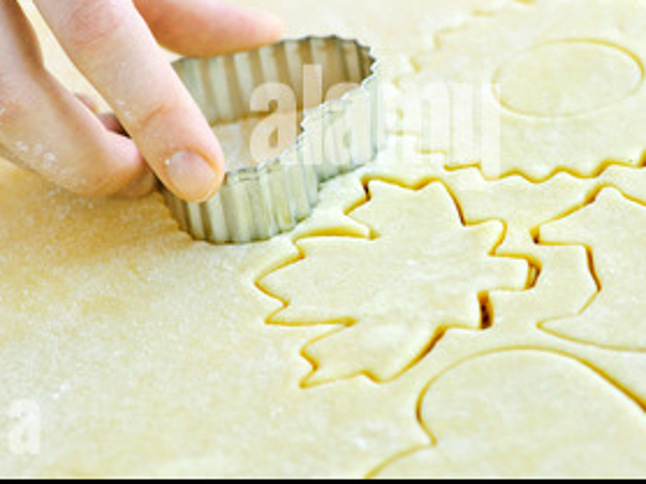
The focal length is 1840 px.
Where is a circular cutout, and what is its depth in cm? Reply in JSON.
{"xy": [568, 79], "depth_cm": 48.6}
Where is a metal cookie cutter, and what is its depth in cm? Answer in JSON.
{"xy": [309, 154], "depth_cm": 45.0}
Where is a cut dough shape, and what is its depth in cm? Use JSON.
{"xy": [573, 86], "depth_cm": 48.2}
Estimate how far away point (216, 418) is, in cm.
39.9
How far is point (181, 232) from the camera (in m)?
0.45
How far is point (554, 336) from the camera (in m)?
0.40
